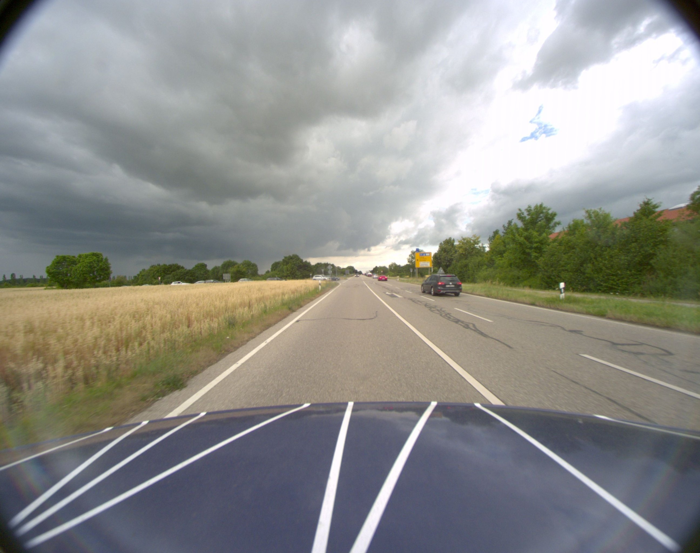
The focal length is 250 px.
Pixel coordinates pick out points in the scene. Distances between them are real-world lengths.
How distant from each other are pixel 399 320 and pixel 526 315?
5.23 meters

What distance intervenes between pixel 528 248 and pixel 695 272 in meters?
12.2

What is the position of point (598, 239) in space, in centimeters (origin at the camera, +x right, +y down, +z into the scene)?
(1721, -275, 1712)

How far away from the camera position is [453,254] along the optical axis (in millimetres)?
44856

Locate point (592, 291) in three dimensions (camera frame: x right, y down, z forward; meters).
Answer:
(16.21, 0.81, 16.55)

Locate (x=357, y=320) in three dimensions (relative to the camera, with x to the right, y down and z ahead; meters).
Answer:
(0.22, 1.48, 8.91)

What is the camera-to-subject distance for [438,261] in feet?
162

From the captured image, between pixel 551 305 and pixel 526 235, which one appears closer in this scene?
pixel 551 305

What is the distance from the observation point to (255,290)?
508 inches

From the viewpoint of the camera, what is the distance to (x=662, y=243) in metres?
13.6

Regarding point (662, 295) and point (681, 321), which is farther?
point (662, 295)

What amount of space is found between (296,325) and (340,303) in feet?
20.4

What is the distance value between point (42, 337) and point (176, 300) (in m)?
3.69

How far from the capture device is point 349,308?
11.7 m

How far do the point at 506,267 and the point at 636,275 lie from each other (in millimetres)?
15150

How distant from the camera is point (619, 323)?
751cm

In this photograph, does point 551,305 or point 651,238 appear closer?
point 551,305

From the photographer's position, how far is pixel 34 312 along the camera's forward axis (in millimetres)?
6272

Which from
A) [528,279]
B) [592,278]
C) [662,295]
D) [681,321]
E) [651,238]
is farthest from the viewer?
[528,279]

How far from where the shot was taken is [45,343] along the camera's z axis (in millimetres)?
4040

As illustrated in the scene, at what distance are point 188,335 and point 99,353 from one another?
7.91 feet

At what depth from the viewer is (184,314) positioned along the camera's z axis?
690 cm

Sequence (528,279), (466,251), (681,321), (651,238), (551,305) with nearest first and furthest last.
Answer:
(681,321)
(551,305)
(651,238)
(528,279)
(466,251)
